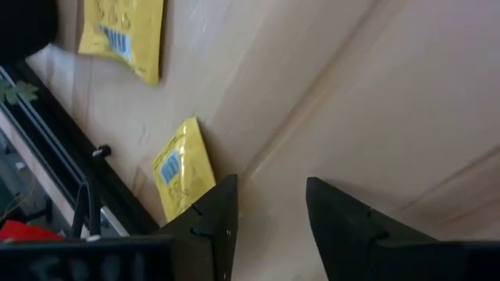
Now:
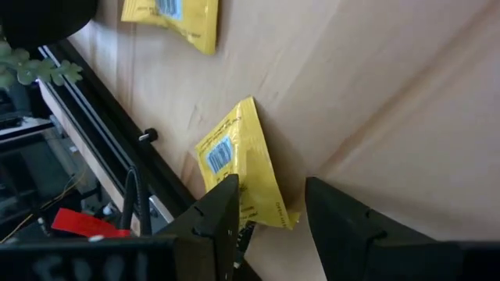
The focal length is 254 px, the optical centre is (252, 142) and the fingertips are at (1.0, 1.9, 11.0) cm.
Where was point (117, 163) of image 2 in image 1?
[69, 177]
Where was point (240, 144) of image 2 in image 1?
[185, 156]
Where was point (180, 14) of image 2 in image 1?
[129, 52]
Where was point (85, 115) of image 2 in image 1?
[38, 131]
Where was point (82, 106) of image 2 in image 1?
[36, 123]
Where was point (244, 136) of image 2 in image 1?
[188, 149]
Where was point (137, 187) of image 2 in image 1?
[89, 199]
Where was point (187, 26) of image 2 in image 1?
[135, 63]
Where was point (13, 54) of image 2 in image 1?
out of view
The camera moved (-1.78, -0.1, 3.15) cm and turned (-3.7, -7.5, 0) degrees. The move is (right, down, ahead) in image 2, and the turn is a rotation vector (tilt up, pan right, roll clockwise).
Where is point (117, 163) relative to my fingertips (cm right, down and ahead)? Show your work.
Same point in image 1: (69, 177)
Lens distortion: small
Without the rotation = (69, 177) rotated by (3.7, 7.5, 0) degrees = (116, 158)
Disparity in y = 158 − 163 = -5 px, too small to triangulate
Depth by eye ≈ 22.1 cm
Right of the camera = (x − centre x) × depth / focal length = (117 − 252) × 22.1 / 254 = -11.7 cm
Down from the camera = (y − centre y) × depth / focal length = (163 − 142) × 22.1 / 254 = 1.8 cm
Offset = (right, down, depth) − fingertips = (-11.7, 1.8, 22.1) − (1.0, 1.9, 11.0) = (-12.7, -0.1, 11.1) cm
Would the fingertips close on that exact spot? no
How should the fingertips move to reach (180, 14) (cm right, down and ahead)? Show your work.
Same point in image 1: (129, 52)
Lens distortion: small
Without the rotation = (129, 52) rotated by (3.7, 7.5, 0) degrees = (165, 38)
Disparity in y = 38 − 14 = 24 px
Pixels from centre = 38 − 142 = -104 px
Depth = (focal length × move down − pixels from centre × move ahead) / disparity = (254 × (-0.1) − (-104) × 3.15) / 24 = (-25.4 − (-327.6)) / 24 = 302.2 / 24 = 12.6 cm
Right of the camera = (x − centre x) × depth / focal length = (180 − 252) × 12.6 / 254 = -3.6 cm
Down from the camera = (y − centre y) × depth / focal length = (14 − 142) × 12.6 / 254 = -6.3 cm
Offset = (right, down, depth) − fingertips = (-3.6, -6.3, 12.6) − (1.0, 1.9, 11.0) = (-4.6, -8.2, 1.6) cm
Would the fingertips close on that exact spot? no
